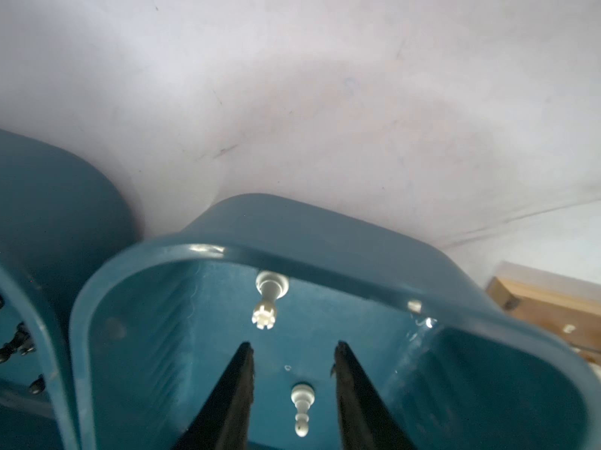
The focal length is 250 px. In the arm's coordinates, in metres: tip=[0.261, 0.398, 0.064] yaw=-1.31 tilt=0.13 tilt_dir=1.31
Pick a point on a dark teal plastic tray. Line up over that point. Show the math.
Dark teal plastic tray: at (479, 381)
Where the gripper would land: (299, 275)
Error right in the image ≈ 0.082 m
Error up in the image ≈ -0.024 m
Image right, in the arm's axes = (cos(yaw), sin(yaw)) = (cos(-1.31), sin(-1.31)) = (0.258, -0.966)
Image up, in the arm's axes = (-sin(yaw), cos(yaw)) = (0.966, 0.258)
Move = error right × image right + error up × image up = 0.082 × (0.258, -0.966) + (-0.024) × (0.966, 0.258) = (-0.002, -0.085) m
New position = tip + move = (0.261, 0.398) + (-0.002, -0.085) = (0.259, 0.313) m
Distance to move = √((-0.002)² + (-0.085)²) = 0.085 m
Lined up before the move (within 0.02 m)? 0.085 ≥ 0.02, so no
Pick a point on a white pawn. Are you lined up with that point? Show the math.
White pawn: at (302, 394)
Where the gripper would land: (299, 275)
Error right in the image ≈ 0.003 m
Error up in the image ≈ -0.087 m
Image right, in the arm's axes = (cos(yaw), sin(yaw)) = (cos(-1.31), sin(-1.31)) = (0.258, -0.966)
Image up, in the arm's axes = (-sin(yaw), cos(yaw)) = (0.966, 0.258)
Move = error right × image right + error up × image up = 0.003 × (0.258, -0.966) + (-0.087) × (0.966, 0.258) = (-0.083, -0.025) m
New position = tip + move = (0.261, 0.398) + (-0.083, -0.025) = (0.178, 0.373) m
Distance to move = √((-0.083)² + (-0.025)²) = 0.087 m
Lined up (within 0.02 m)? 0.087 ≥ 0.02, so no
